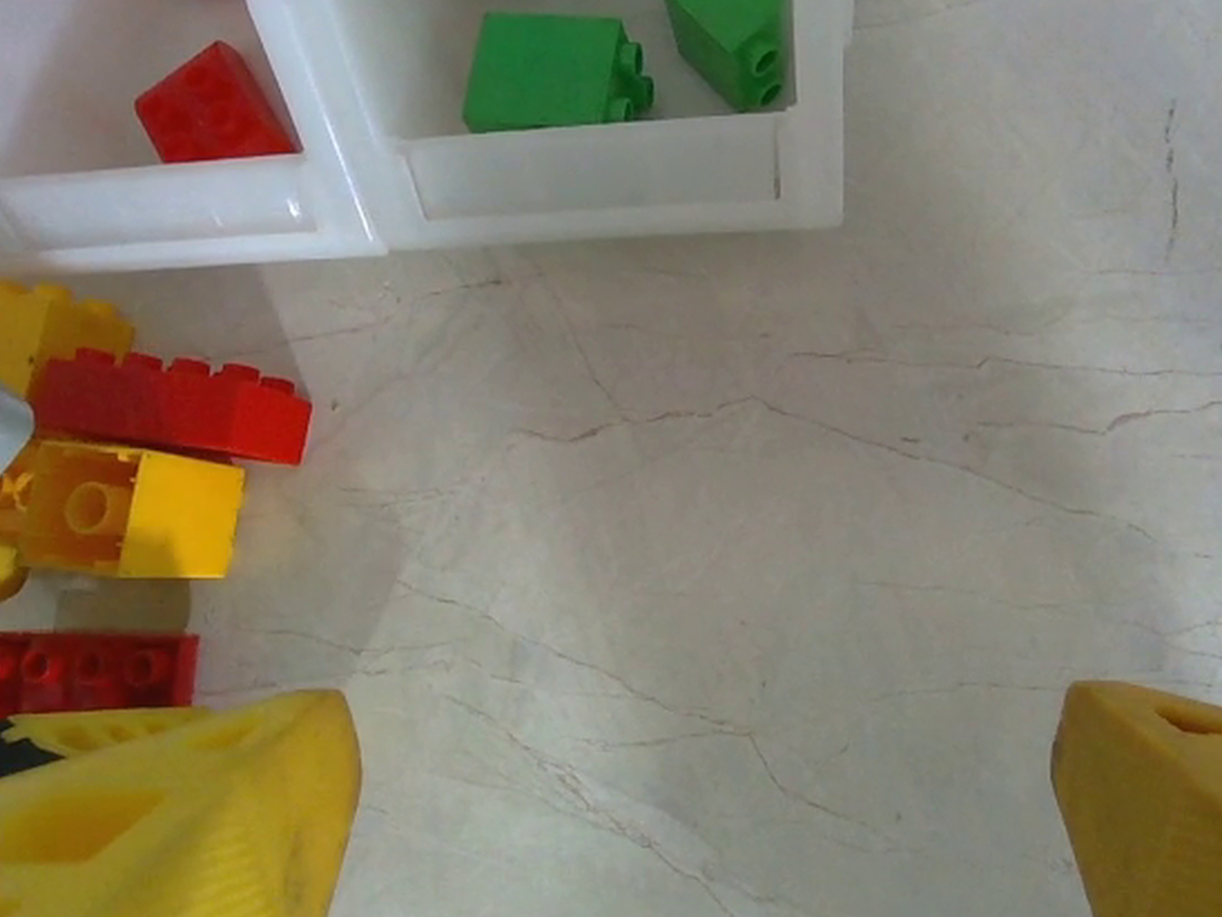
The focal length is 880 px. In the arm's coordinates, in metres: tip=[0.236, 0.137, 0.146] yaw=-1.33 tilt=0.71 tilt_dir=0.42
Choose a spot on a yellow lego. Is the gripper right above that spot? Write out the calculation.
Yellow lego: at (39, 324)
Where the gripper would land: (785, 666)
Error right in the image ≈ -0.204 m
Error up in the image ≈ 0.094 m
Image right, in the arm's axes = (cos(yaw), sin(yaw)) = (cos(-1.33), sin(-1.33)) = (0.238, -0.971)
Image up, in the arm's axes = (-sin(yaw), cos(yaw)) = (0.971, 0.238)
Move = error right × image right + error up × image up = -0.204 × (0.238, -0.971) + 0.094 × (0.971, 0.238) = (0.043, 0.220) m
New position = tip + move = (0.236, 0.137) + (0.043, 0.220) = (0.279, 0.357) m
Length of the move = √(0.043² + 0.220²) = 0.224 m
Lined up (within 0.02 m)? 0.224 ≥ 0.02, so no
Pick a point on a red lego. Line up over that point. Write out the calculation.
Red lego: at (206, 112)
Where the gripper would land: (785, 666)
Error right in the image ≈ -0.161 m
Error up in the image ≈ 0.157 m
Image right, in the arm's axes = (cos(yaw), sin(yaw)) = (cos(-1.33), sin(-1.33)) = (0.238, -0.971)
Image up, in the arm's axes = (-sin(yaw), cos(yaw)) = (0.971, 0.238)
Move = error right × image right + error up × image up = -0.161 × (0.238, -0.971) + 0.157 × (0.971, 0.238) = (0.114, 0.194) m
New position = tip + move = (0.236, 0.137) + (0.114, 0.194) = (0.350, 0.331) m
Length of the move = √(0.114² + 0.194²) = 0.225 m
Lined up to begin with (within 0.02 m)? 0.225 ≥ 0.02, so no
